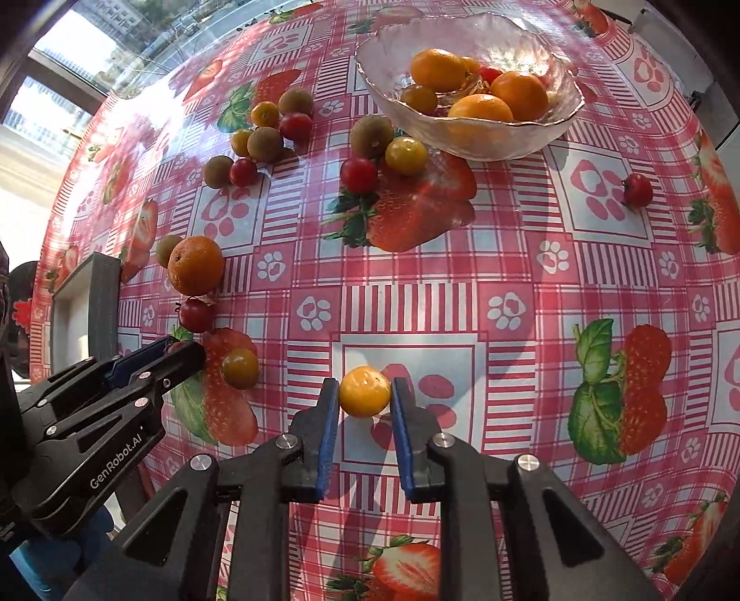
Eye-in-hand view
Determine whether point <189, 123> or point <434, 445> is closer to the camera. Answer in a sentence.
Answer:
Between point <189, 123> and point <434, 445>, the lens is nearest to point <434, 445>.
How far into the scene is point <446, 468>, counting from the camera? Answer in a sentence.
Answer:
The estimated depth of point <446, 468> from the camera is 6.8 cm.
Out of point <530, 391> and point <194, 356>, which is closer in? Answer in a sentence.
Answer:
When point <530, 391> and point <194, 356> are compared by distance to the camera, the closer is point <530, 391>.
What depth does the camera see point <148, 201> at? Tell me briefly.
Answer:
The distance between the lens and point <148, 201> is 19.3 cm.
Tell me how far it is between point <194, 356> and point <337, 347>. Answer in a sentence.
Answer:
Measured in 3D, the distance from point <194, 356> to point <337, 347> is 8.6 cm.
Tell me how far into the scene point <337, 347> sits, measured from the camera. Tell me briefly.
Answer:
The camera is separated from point <337, 347> by 13.0 cm.
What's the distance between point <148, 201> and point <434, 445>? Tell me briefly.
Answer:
distance from point <148, 201> to point <434, 445> is roughly 28.9 cm
